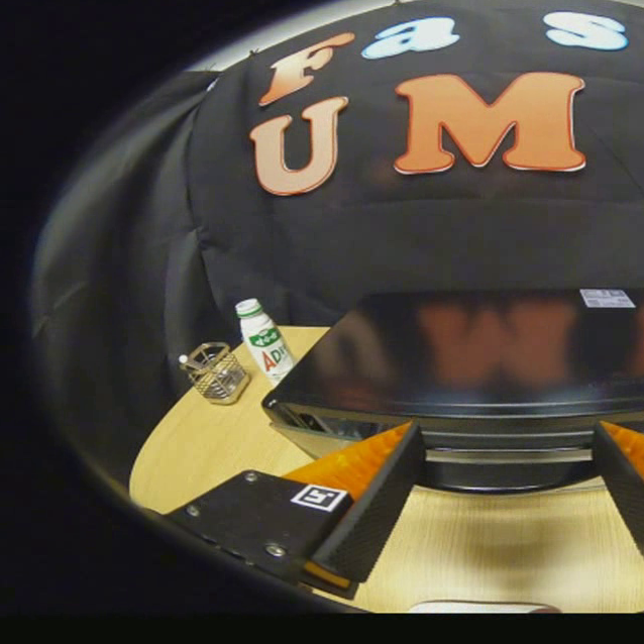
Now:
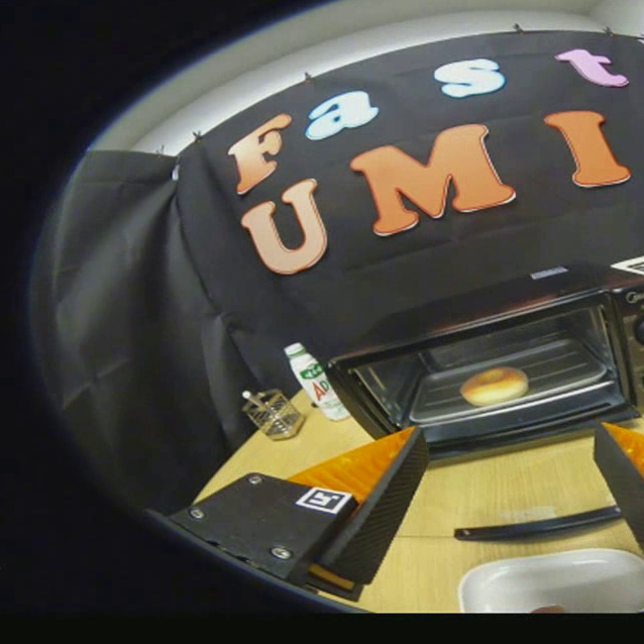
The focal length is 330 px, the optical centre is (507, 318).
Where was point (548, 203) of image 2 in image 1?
[618, 184]
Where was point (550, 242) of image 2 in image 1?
[593, 228]
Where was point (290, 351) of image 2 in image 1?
[243, 310]
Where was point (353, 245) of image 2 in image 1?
[364, 176]
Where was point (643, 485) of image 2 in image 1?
on the gripper
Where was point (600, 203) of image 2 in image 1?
out of view
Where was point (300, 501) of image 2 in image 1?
on the gripper
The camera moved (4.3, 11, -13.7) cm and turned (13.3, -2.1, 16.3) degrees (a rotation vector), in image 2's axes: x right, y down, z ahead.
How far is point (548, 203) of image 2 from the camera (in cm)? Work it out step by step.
In image 1: (618, 184)
Lens distortion: too large to triangulate
Depth by eye ≈ 74.4 cm
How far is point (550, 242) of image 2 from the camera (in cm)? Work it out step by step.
In image 1: (593, 228)
Lens distortion: too large to triangulate
Depth by eye ≈ 77.6 cm
